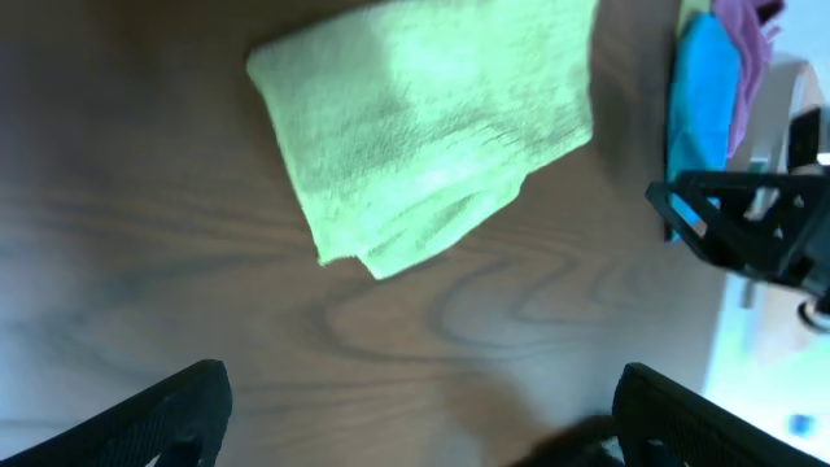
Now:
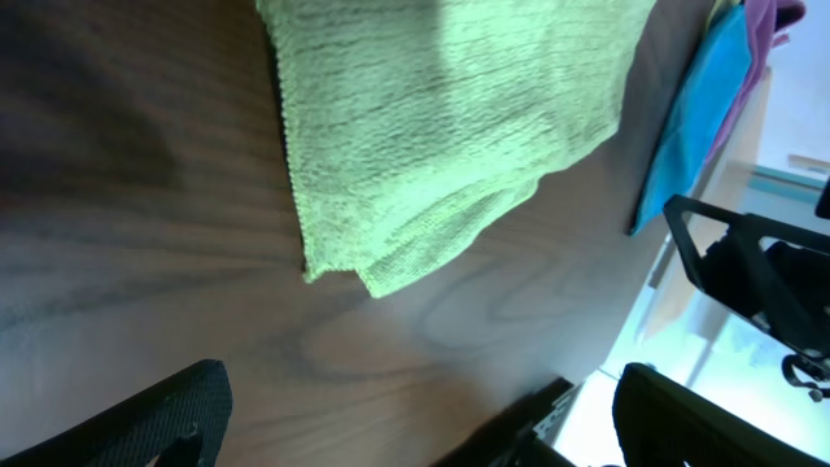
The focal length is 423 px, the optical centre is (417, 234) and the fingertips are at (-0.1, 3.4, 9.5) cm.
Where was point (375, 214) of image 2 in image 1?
[356, 205]
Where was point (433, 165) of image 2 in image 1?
[393, 167]
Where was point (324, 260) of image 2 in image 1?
[330, 247]
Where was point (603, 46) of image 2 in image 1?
[538, 68]
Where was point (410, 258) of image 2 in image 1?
[402, 247]
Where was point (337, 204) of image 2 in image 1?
[326, 199]
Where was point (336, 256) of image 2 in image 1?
[337, 242]
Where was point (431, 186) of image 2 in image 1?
[403, 187]
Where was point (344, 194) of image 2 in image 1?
[328, 191]
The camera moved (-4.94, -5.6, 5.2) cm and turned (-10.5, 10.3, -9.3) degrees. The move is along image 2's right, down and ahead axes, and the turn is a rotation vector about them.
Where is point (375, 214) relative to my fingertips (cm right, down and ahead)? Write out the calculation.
In image 1: (356, 205)
Lens distortion: small
Corrected for the turn = (356, 205) rotated by (10.5, -10.3, 9.3) degrees = (285, 105)
Disparity in y = 105 - 214 = -109 px
Pixels from centre = 105 - 234 = -129 px
Depth = (focal length * move down - pixels from centre * move ahead) / disparity = (423 * (-5.6) - (-129) * 5.2) / (-109) = (-2368.8 - (-670.8)) / (-109) = -1698 / (-109) = 15.6 cm
Right of the camera = (x - centre x) * depth / focal length = (375 - 417) * 15.6 / 423 = -1.5 cm
Down from the camera = (y - centre y) * depth / focal length = (214 - 234) * 15.6 / 423 = -0.7 cm
From the fingertips = (right, down, depth) - fingertips = (-1.5, -0.7, 15.6) - (-0.1, 3.4, 9.5) = (-1.4, -4.1, 6.1) cm
If I closed now, would that point be between the fingertips? no
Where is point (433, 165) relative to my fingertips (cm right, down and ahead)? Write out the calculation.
In image 1: (393, 167)
Lens distortion: small
Corrected for the turn = (393, 167) rotated by (10.5, -10.3, 9.3) degrees = (331, 72)
Disparity in x = 331 - 433 = -102 px
Pixels from centre = 331 - 417 = -86 px
Depth = (focal length * move right - pixels from centre * move ahead) / disparity = (423 * (-4.94) - (-86) * 5.2) / (-102) = (-2089.62 - (-447.2)) / (-102) = -1642.42 / (-102) = 16.1 cm
Right of the camera = (x - centre x) * depth / focal length = (433 - 417) * 16.1 / 423 = 0.6 cm
Down from the camera = (y - centre y) * depth / focal length = (165 - 234) * 16.1 / 423 = -2.6 cm
From the fingertips = (right, down, depth) - fingertips = (0.6, -2.6, 16.1) - (-0.1, 3.4, 9.5) = (0.7, -6.0, 6.6) cm
If I closed now, would that point be between the fingertips? no
